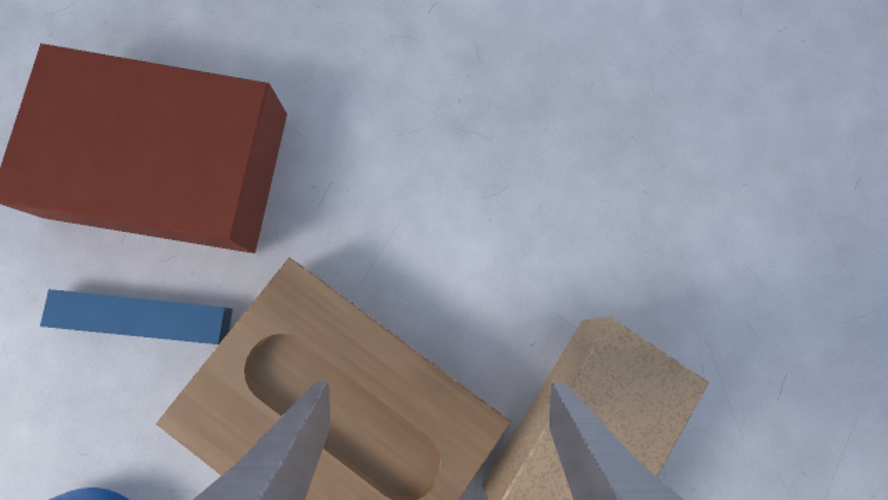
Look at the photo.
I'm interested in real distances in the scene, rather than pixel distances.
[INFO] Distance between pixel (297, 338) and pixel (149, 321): 5.9 cm
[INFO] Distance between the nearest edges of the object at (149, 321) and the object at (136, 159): 2.2 cm
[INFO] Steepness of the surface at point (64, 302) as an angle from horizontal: 0 degrees
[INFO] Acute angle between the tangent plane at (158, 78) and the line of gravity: 90 degrees
